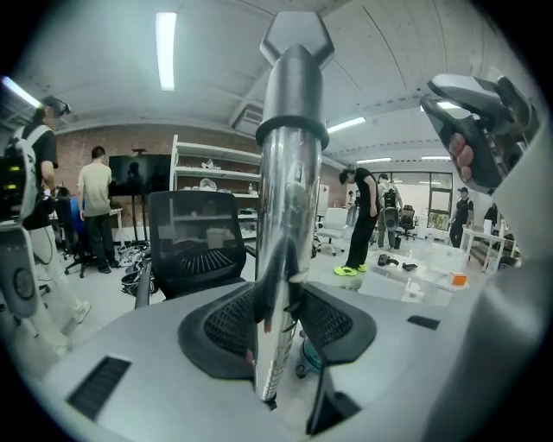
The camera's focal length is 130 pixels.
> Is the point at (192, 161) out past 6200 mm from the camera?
no
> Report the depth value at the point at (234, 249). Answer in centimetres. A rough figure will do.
75 cm
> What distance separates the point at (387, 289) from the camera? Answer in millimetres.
1003 mm
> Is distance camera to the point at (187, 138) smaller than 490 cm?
yes
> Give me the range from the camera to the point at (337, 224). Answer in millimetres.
2647 mm
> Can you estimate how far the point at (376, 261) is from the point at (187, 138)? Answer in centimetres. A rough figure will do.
402 cm
